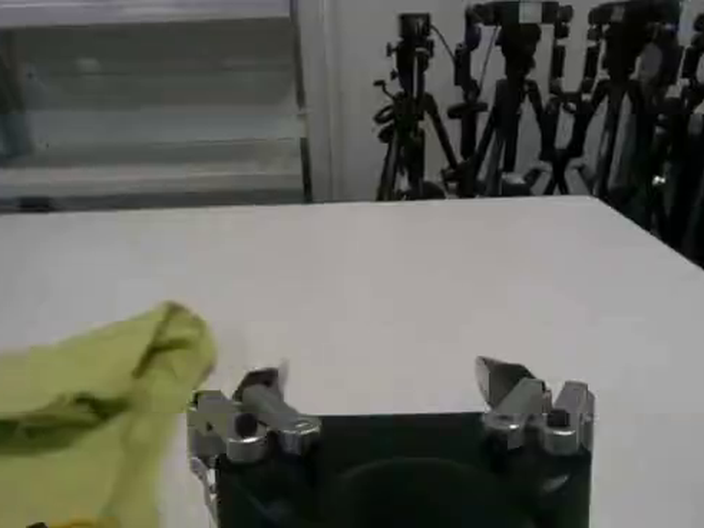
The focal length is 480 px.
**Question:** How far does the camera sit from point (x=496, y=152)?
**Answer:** Roughly 123.8 centimetres

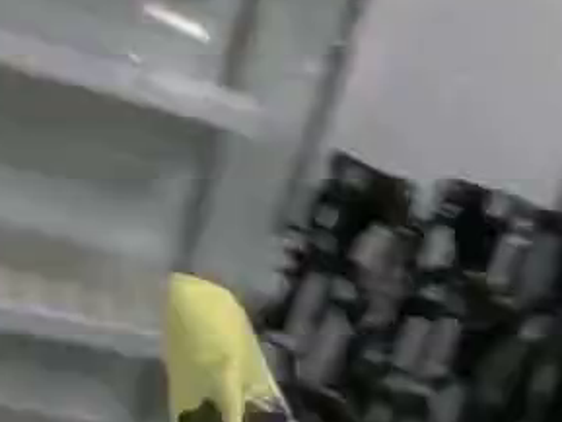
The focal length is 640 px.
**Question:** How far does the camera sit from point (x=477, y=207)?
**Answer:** Roughly 129.8 centimetres

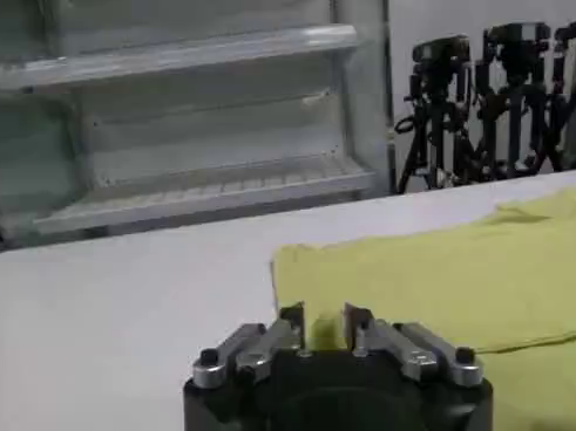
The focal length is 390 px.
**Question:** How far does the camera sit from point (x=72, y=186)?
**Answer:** Roughly 129.7 centimetres

